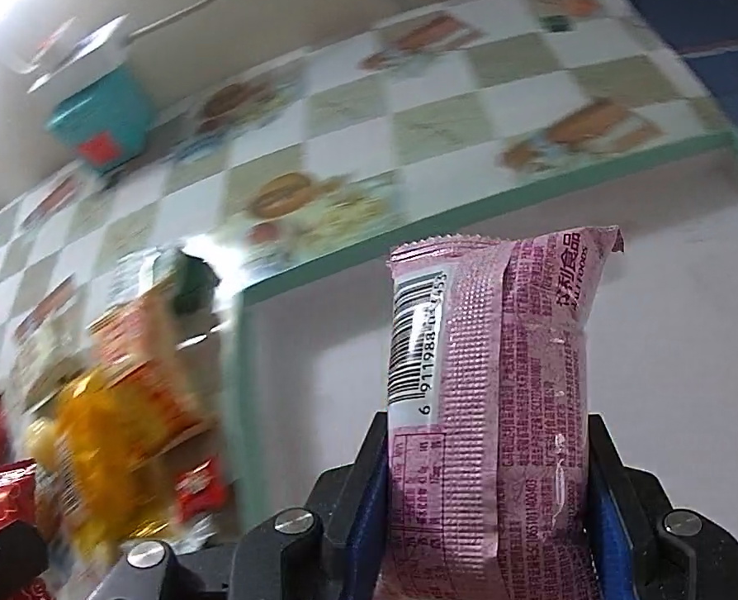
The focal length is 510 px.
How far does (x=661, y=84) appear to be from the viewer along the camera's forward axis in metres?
0.283

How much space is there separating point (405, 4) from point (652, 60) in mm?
240

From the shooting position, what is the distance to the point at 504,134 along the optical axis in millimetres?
303

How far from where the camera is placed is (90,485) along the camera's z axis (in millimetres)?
229

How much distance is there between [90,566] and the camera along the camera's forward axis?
0.811ft

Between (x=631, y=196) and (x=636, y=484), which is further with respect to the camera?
(x=631, y=196)

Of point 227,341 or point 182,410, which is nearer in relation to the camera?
point 182,410

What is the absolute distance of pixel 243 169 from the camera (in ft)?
1.229

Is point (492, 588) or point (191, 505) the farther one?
point (191, 505)

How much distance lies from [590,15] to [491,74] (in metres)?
0.115

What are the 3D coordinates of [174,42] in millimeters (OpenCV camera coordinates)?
(-205, -246, 431)

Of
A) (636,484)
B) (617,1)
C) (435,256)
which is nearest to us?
(636,484)

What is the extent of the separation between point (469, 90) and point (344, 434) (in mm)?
250

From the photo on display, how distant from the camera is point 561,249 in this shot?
10.5cm

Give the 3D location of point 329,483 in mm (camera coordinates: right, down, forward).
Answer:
(-8, 34, 92)

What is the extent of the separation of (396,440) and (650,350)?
160 mm

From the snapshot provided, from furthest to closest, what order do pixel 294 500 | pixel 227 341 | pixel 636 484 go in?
1. pixel 227 341
2. pixel 294 500
3. pixel 636 484

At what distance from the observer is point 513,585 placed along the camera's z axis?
0.077 meters

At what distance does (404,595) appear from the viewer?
0.293 ft

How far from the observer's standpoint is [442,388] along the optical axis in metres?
0.097

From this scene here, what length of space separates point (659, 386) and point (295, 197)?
25.0cm

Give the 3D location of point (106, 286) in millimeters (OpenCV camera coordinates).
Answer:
(-210, -10, 364)

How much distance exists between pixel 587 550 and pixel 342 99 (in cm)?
37.0
